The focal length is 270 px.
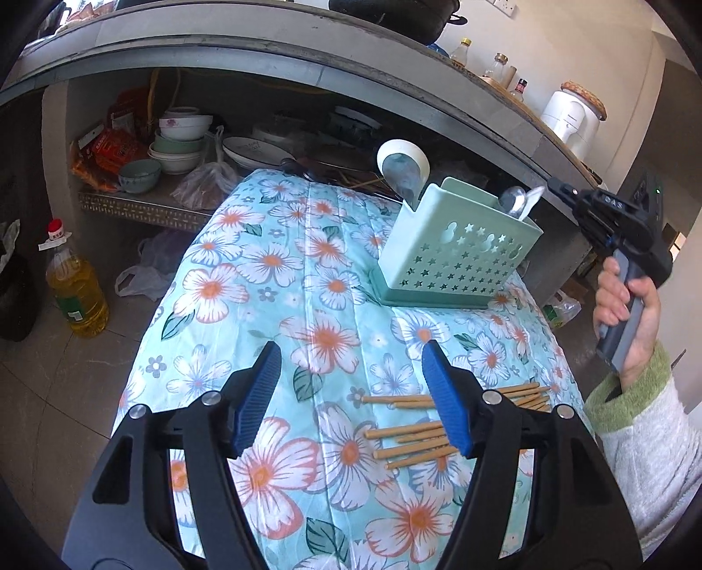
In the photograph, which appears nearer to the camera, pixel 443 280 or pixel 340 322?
pixel 340 322

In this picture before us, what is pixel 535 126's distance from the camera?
0.33m

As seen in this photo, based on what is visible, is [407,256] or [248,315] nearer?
[248,315]

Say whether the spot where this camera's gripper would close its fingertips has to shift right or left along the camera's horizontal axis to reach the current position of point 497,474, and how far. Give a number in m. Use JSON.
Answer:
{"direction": "right", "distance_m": 0.034}

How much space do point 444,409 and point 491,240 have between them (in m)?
0.24

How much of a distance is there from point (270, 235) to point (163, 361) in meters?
0.18

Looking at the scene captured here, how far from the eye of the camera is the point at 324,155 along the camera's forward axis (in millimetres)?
616

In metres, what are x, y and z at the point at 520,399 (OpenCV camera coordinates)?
(0.188, 0.135, 0.236)

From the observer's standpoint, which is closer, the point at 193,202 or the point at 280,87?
the point at 193,202

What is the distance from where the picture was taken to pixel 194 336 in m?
0.17

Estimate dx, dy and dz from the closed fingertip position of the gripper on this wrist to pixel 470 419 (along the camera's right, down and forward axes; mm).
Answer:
(36, 8, -63)

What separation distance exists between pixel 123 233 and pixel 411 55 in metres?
0.96

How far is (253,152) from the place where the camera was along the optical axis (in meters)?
0.63

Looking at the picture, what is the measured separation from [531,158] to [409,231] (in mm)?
336

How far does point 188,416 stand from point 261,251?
0.22 metres

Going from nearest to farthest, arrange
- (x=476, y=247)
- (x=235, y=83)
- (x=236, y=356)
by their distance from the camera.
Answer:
1. (x=236, y=356)
2. (x=476, y=247)
3. (x=235, y=83)

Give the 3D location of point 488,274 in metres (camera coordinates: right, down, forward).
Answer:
(0.171, -0.006, 0.310)

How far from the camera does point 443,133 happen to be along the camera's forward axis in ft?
1.30

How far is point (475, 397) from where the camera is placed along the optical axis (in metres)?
0.07

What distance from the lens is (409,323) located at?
27.7cm

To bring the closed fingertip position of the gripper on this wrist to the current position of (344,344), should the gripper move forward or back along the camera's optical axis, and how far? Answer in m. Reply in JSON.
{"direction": "forward", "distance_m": 0.096}

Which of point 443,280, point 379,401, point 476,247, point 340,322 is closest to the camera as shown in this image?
point 379,401

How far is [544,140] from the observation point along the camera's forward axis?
345mm

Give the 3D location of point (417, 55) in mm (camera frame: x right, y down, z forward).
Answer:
(88, -304, 265)

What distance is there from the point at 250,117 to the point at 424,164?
75.6cm

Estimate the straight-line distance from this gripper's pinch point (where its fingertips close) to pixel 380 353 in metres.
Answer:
0.11

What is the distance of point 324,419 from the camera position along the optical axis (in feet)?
0.54
